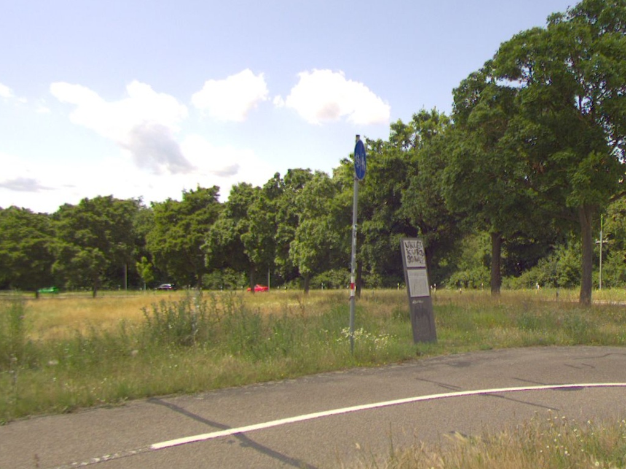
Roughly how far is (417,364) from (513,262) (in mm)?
65020

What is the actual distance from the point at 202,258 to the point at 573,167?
66.3 metres

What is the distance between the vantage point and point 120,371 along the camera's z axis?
7.74 m

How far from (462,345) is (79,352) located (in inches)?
247

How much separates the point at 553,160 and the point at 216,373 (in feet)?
43.4

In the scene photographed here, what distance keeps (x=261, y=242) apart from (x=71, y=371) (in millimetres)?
56782

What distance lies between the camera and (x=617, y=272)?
186 feet

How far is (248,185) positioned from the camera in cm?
7568

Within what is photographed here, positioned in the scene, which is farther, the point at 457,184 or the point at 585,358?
the point at 457,184

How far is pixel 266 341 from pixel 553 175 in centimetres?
1118

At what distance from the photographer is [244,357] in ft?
28.0

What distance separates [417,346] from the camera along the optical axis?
1002cm

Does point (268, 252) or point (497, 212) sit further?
point (268, 252)

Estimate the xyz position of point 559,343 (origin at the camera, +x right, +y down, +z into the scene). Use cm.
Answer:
(488, 207, 1141)

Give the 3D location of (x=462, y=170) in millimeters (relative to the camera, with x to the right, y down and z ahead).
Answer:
(4742, -1959, 18990)

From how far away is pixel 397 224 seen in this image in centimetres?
3874

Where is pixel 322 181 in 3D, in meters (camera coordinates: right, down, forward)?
(0.95, -4.18, 50.76)

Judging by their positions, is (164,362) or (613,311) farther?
(613,311)

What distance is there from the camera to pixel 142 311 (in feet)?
31.9

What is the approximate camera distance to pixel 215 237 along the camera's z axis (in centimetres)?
7245

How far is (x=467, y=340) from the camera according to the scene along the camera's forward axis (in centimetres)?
1146

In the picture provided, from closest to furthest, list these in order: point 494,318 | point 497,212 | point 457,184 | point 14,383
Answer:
1. point 14,383
2. point 494,318
3. point 457,184
4. point 497,212

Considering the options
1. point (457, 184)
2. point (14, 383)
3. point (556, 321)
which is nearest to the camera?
point (14, 383)
